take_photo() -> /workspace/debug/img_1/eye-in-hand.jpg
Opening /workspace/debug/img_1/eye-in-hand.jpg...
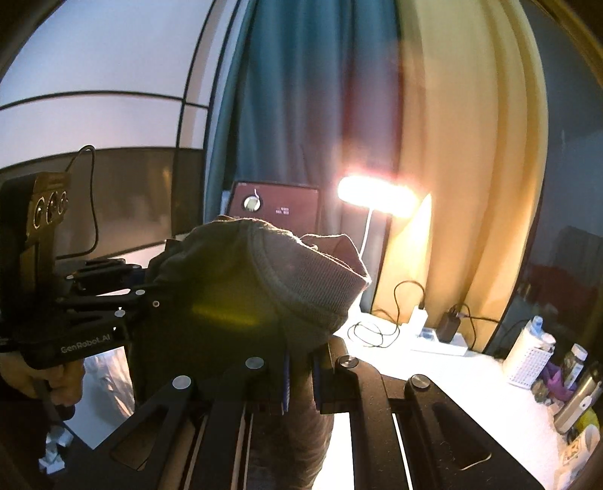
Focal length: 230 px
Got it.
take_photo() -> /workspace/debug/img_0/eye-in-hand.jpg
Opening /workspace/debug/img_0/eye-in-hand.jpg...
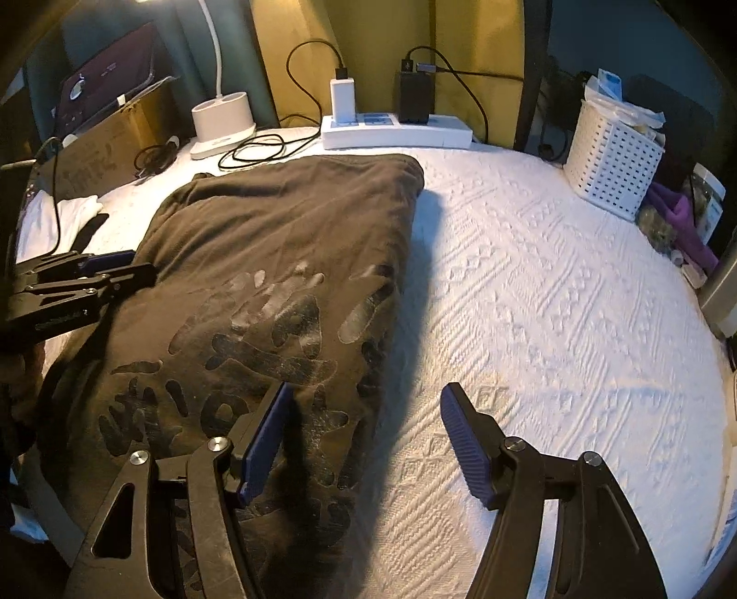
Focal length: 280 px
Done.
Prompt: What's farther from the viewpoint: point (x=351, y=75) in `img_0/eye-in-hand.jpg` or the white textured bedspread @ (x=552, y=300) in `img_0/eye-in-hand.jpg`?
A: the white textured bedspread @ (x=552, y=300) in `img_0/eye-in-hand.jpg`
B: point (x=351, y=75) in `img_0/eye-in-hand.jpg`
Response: B

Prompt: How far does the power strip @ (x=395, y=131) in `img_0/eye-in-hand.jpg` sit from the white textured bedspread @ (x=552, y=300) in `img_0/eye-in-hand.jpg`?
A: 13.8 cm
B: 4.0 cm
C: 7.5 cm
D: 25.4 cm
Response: D

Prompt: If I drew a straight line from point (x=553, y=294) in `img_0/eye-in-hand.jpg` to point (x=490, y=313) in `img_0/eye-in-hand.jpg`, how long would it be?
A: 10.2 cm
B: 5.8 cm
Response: B

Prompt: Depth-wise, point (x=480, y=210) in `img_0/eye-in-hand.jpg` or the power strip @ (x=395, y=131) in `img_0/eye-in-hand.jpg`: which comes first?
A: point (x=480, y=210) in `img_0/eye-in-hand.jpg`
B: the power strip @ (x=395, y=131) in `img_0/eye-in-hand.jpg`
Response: A

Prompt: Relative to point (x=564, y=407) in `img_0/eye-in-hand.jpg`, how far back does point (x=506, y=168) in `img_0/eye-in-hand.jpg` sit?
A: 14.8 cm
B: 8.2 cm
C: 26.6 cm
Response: A

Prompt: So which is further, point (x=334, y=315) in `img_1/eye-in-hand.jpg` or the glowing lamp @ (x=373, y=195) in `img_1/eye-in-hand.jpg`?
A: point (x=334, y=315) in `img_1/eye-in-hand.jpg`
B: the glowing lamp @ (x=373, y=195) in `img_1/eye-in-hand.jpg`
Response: B

